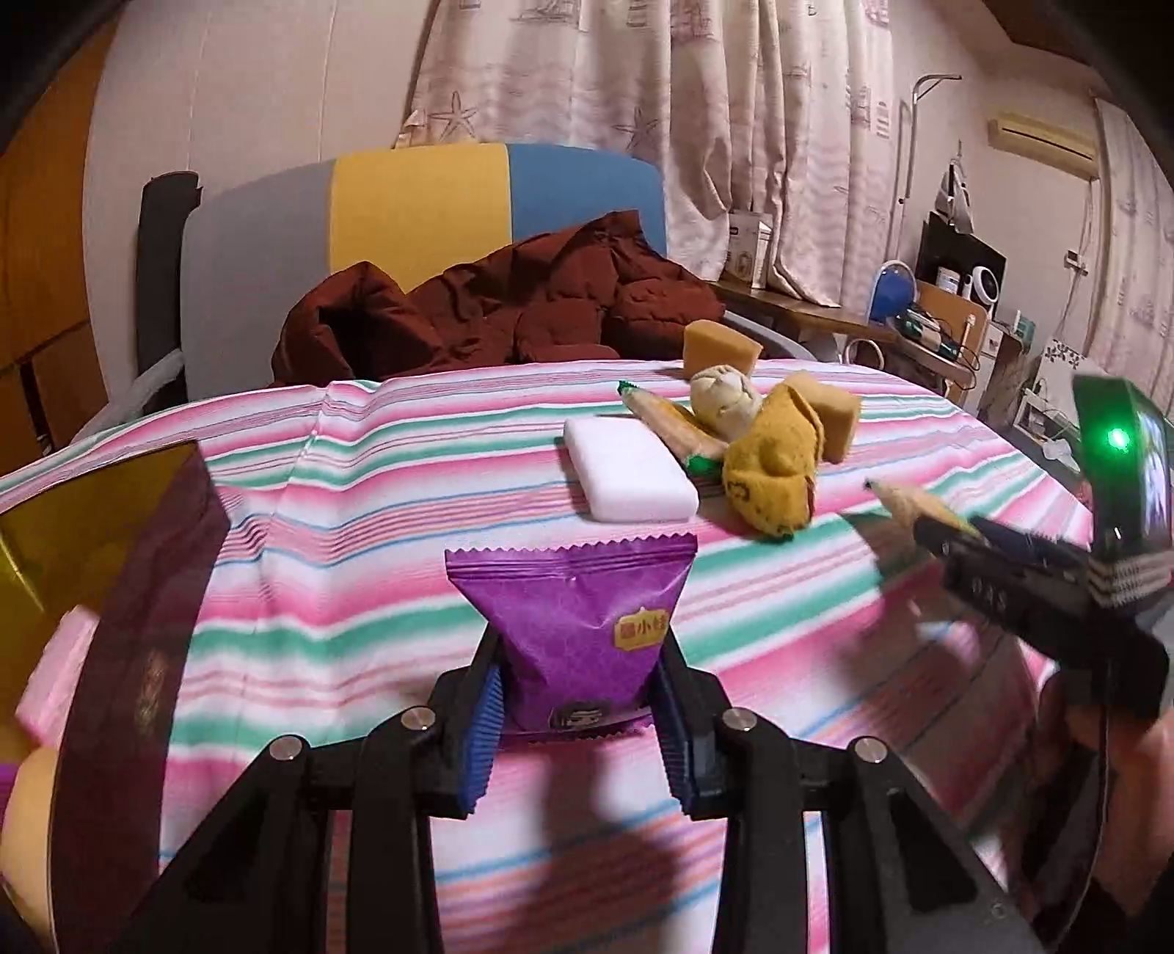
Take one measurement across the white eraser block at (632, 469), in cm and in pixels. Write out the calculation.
Actual size ≈ 6.0 cm
Edges: (574, 469), (682, 469)
Size in the image = 682 - 574 = 108 px
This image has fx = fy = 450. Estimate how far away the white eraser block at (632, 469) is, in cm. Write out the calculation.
Distance = focal length · actual size / size in the image = 450 · 6.0 / 108 = 25.0 cm
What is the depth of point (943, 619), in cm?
17.8
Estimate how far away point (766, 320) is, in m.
0.93
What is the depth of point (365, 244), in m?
0.70
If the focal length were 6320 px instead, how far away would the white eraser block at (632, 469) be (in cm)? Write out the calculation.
Distance = focal length · actual size / size in the image = 6320 · 6.0 / 108 = 351.1 cm
